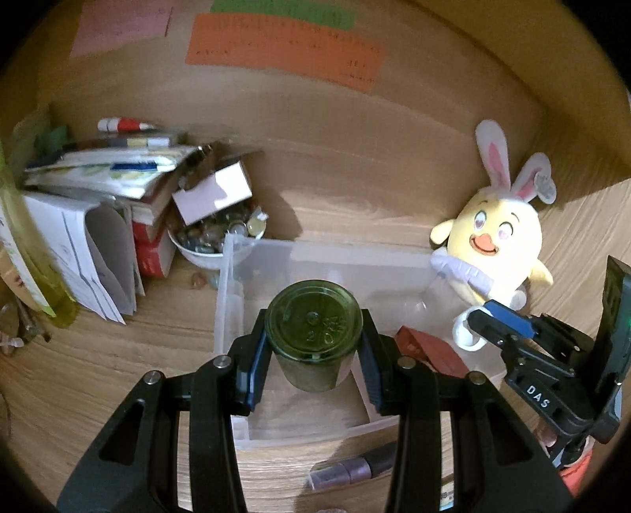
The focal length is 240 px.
<question>In terms of distance from the camera, does the box at (118, 186) exceed the spot at (217, 439)? Reply YES or NO.</question>
<answer>YES.</answer>
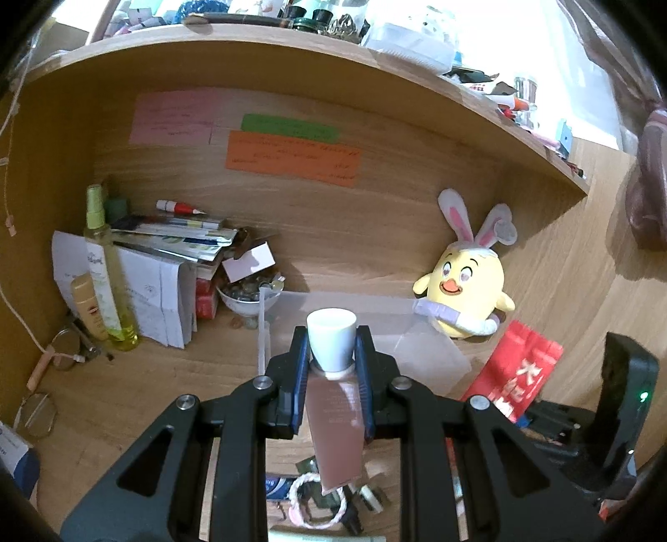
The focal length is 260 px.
<question>In terms of distance from the camera, does the red packet at (516, 370) exceed the spot at (393, 124)? Reply YES or NO.</question>
<answer>NO.</answer>
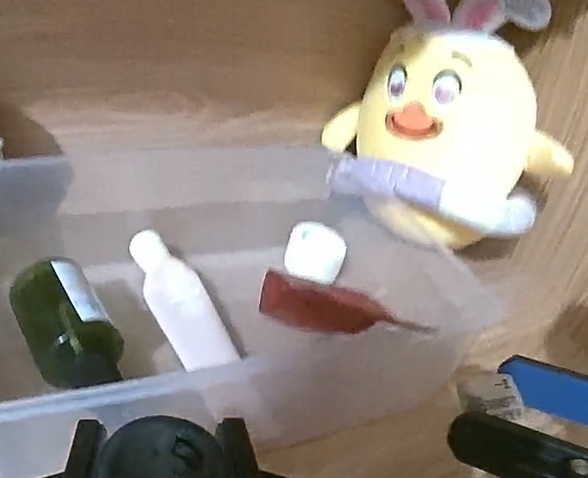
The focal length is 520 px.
<question>In terms of distance from the camera, does the dark red pouch at (319, 304) exceed the white tape roll at (314, 254)? Reply YES or NO.</question>
<answer>NO.</answer>
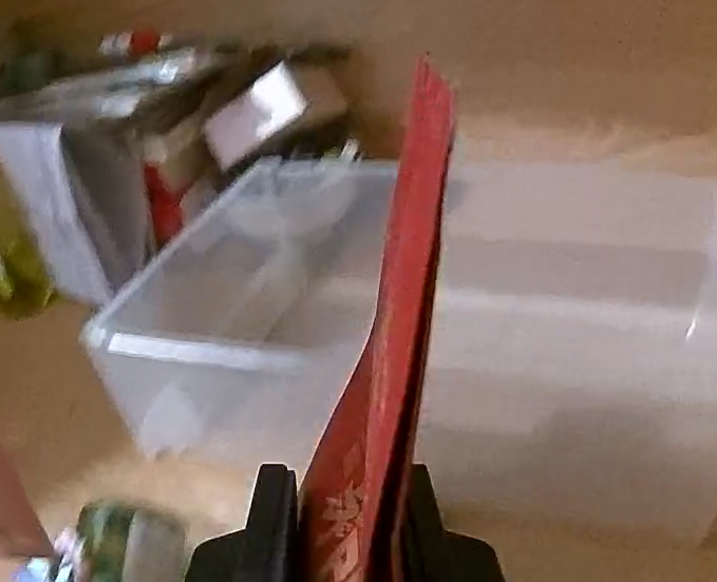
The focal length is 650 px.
<question>In terms of distance from the camera, does the spot at (32, 210) exceed the spot at (412, 563)? Reply YES or NO.</question>
<answer>YES.</answer>
